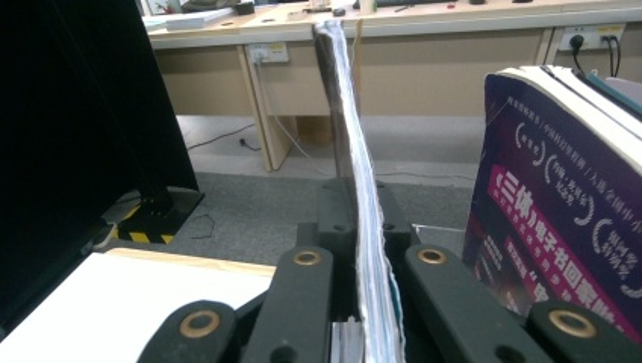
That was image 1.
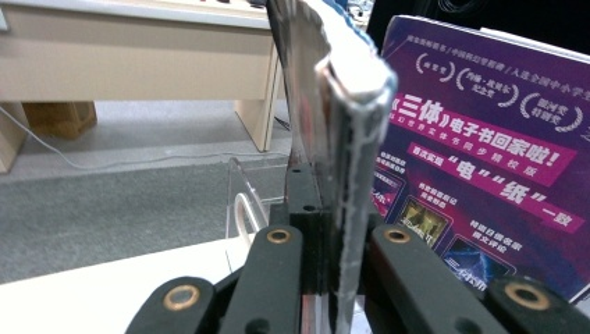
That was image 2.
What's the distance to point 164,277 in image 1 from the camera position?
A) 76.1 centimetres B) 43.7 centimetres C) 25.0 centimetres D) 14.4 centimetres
B)
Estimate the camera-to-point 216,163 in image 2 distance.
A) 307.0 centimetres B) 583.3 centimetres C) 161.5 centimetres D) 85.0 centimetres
C)
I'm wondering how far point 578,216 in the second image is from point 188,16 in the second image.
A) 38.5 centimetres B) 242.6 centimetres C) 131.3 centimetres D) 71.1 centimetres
C)
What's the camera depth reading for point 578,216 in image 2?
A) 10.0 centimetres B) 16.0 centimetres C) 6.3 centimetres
B)
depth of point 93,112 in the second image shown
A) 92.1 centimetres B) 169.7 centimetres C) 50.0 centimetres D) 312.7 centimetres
B)
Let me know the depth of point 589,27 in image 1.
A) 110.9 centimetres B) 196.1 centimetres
A)
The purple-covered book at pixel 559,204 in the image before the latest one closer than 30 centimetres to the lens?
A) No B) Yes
B)
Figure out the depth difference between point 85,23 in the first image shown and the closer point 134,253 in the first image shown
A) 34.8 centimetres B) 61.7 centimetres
B)
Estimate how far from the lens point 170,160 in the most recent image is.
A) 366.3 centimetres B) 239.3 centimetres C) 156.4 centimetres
C)
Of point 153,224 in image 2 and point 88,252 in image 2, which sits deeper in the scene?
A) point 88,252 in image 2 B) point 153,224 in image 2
B)
